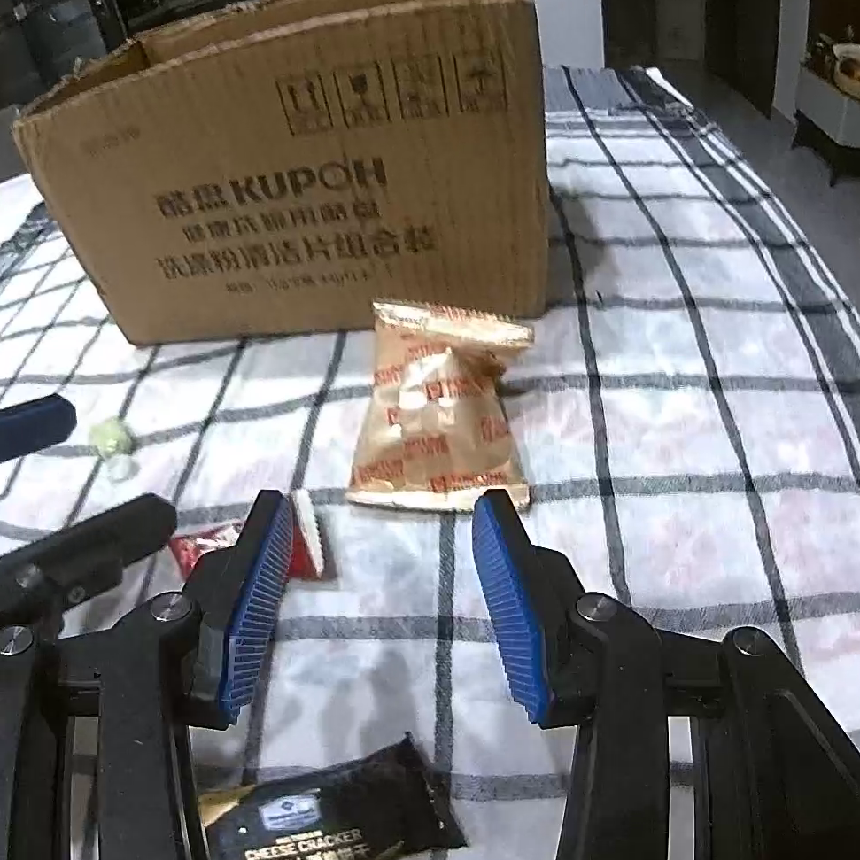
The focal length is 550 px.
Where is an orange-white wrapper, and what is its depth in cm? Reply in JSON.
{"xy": [435, 440], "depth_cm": 18.9}
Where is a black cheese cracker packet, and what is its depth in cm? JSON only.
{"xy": [366, 811], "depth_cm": 11.3}
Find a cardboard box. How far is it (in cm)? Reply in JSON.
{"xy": [277, 164], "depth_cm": 20.1}
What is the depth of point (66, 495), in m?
0.23
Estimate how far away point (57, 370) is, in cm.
29.9
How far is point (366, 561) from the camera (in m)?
0.18
